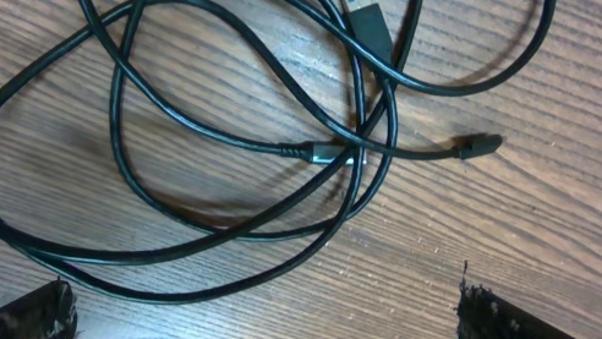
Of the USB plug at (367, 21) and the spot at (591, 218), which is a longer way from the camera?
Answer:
the spot at (591, 218)
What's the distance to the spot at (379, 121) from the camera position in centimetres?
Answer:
21 cm
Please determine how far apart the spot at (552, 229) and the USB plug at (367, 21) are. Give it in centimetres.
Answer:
17 cm
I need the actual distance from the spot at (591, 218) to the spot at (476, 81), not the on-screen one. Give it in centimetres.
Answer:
12 cm
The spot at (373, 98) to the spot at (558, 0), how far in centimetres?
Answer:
11 cm
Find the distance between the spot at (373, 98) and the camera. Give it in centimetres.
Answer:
20 cm
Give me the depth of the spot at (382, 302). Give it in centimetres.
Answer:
23 cm
